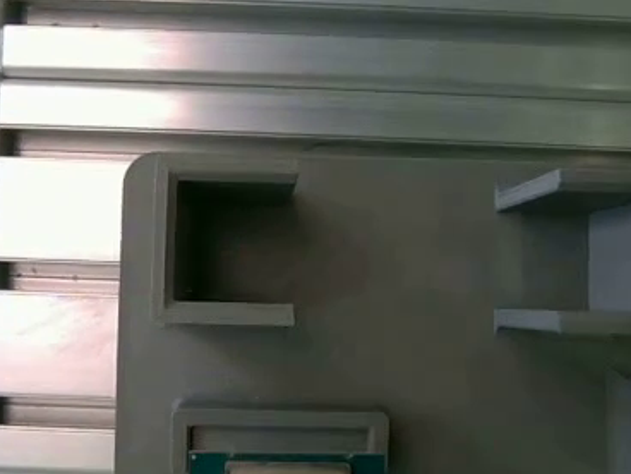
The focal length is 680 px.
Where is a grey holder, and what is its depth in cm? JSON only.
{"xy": [614, 230], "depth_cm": 18.2}
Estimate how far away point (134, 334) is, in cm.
19.4
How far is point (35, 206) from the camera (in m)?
0.20
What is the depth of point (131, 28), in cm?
20.7
